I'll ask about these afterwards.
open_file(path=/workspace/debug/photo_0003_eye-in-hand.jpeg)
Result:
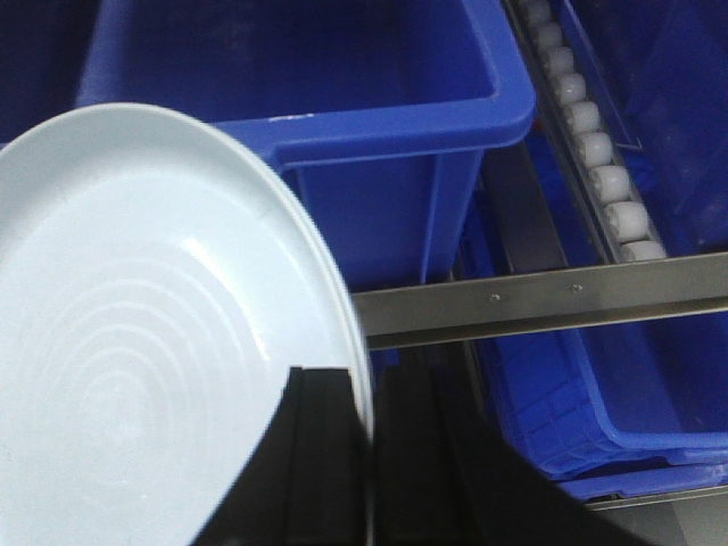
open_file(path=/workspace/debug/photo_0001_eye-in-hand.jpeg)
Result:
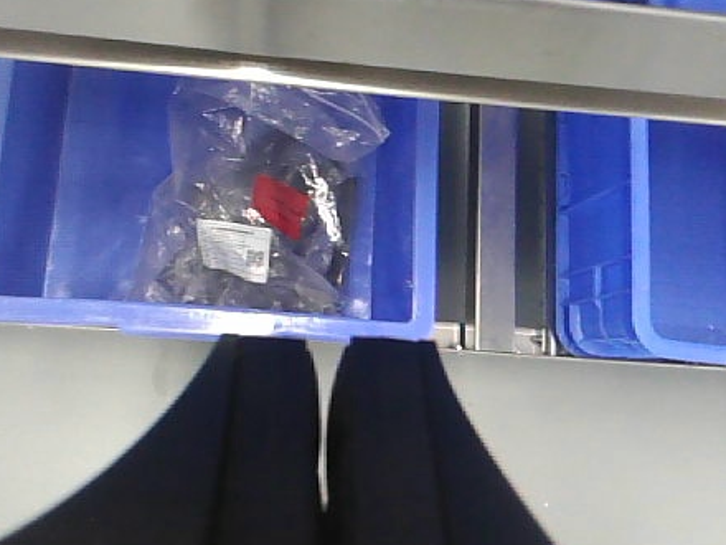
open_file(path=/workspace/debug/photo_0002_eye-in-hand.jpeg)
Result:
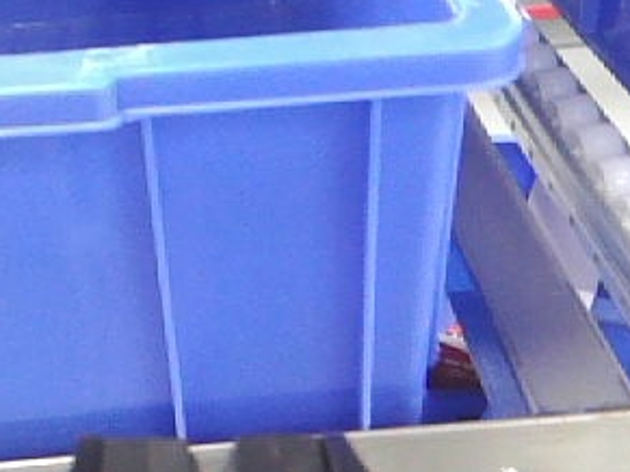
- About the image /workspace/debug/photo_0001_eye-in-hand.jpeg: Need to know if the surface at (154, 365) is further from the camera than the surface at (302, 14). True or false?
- true
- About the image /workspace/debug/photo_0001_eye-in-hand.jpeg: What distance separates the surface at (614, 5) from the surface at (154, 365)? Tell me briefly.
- About 718 millimeters.
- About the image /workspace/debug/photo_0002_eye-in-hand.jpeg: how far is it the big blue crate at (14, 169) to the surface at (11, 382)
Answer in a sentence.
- That's roughly 88 millimeters.
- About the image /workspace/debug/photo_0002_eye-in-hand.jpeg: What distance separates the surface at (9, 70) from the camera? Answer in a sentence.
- I'd say 291 millimeters.
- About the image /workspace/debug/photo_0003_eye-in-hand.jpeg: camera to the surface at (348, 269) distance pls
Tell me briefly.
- Roughly 366 millimeters.
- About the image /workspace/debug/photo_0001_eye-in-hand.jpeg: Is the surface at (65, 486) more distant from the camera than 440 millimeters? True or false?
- true
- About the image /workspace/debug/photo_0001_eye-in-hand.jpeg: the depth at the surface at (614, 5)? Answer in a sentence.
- It's about 290 millimeters away.
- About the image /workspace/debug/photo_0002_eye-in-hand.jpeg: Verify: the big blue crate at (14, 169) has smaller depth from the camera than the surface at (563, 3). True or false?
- true
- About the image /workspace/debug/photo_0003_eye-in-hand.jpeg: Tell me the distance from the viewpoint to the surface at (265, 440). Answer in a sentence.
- The surface at (265, 440) sits about 90 millimeters away.
